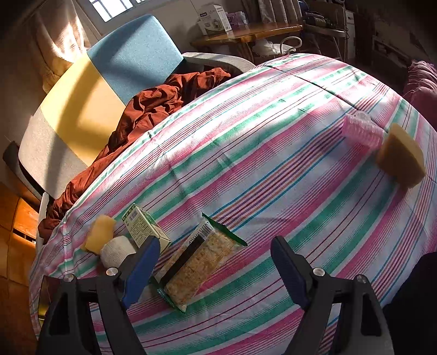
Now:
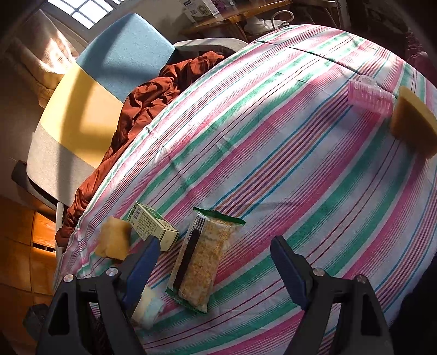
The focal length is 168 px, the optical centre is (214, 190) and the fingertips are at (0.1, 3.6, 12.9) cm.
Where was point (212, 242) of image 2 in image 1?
[212, 253]
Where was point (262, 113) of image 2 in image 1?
[262, 136]
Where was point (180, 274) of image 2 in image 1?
[171, 272]
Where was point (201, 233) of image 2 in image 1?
[204, 241]
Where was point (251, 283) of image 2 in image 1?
[241, 289]
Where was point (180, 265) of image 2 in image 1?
[174, 263]
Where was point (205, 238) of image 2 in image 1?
[206, 247]
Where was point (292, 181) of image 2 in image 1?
[284, 200]
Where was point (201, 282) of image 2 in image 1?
[190, 285]
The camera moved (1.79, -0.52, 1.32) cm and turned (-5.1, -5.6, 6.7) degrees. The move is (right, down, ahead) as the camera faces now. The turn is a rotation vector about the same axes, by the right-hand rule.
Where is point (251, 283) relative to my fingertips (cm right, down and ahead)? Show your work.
Match in image 1: (241, 289)
Lens distortion: large, but it has little effect on this depth
Corrected for the turn = (241, 289) rotated by (5.1, 5.6, -6.7) degrees = (267, 267)
Disparity in x = 267 - 251 = 16 px
Pixels from centre = 267 - 214 = 53 px
Depth = (focal length * move right - pixels from centre * move ahead) / disparity = (168 * 1.79 - 53 * 1.32) / 16 = (300.72 - 69.96) / 16 = 230.76 / 16 = 14.4 cm
Right of the camera ≈ 3.6 cm
Down from the camera ≈ 9.1 cm
From the fingertips = (right, down, depth) - fingertips = (3.6, 9.1, 14.4) - (0.1, 3.6, 12.9) = (3.5, 5.5, 1.5) cm
If I closed now, would that point be between the fingertips? no
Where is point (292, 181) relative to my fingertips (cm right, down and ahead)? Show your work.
Match in image 1: (284, 200)
Lens distortion: small
Corrected for the turn = (284, 200) rotated by (5.1, 5.6, -6.7) degrees = (304, 176)
Disparity in x = 304 - 292 = 12 px
Pixels from centre = 304 - 214 = 90 px
Depth = (focal length * move right - pixels from centre * move ahead) / disparity = (168 * 1.79 - 90 * 1.32) / 12 = (300.72 - 118.8) / 12 = 181.92 / 12 = 15.2 cm
Right of the camera ≈ 7.6 cm
Down from the camera ≈ -0.9 cm
From the fingertips = (right, down, depth) - fingertips = (7.6, -0.9, 15.2) - (0.1, 3.6, 12.9) = (7.5, -4.5, 2.3) cm
If I closed now, would that point be between the fingertips? no
